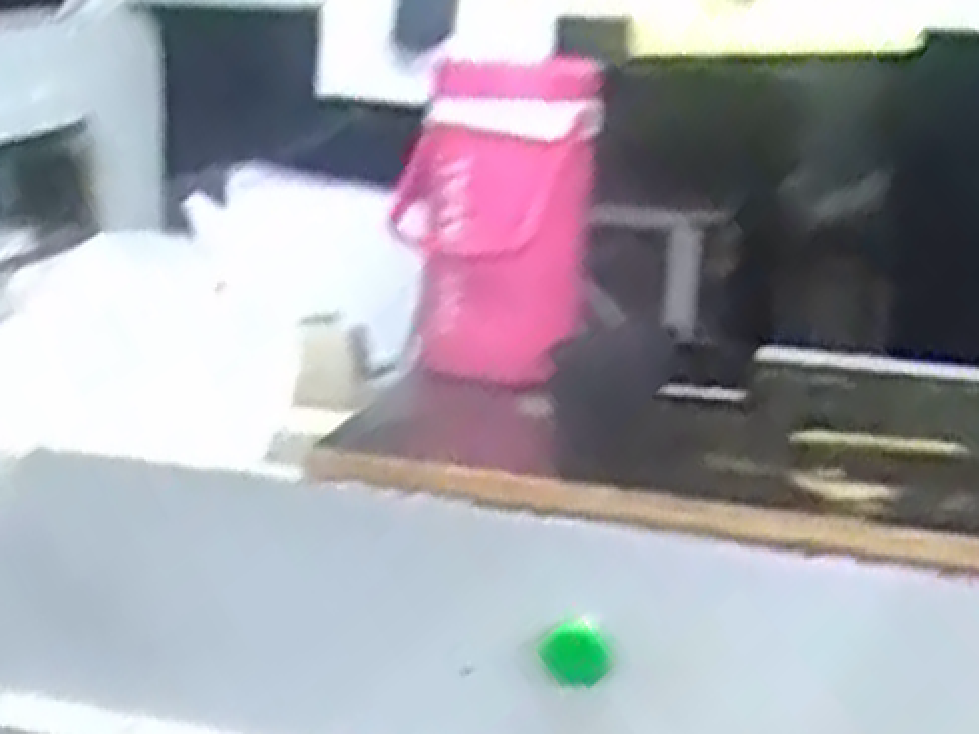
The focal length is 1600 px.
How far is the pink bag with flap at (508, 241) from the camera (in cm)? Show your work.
Opposite edges: (508, 62), (472, 380)
Actual span ≈ 23.0 cm
Span in the image = sqrt((508 - 472)^2 + (380 - 62)^2) = 320 px
Depth = focal length * actual span / span in the image = 1600 * 23.0 / 320 = 115.0 cm
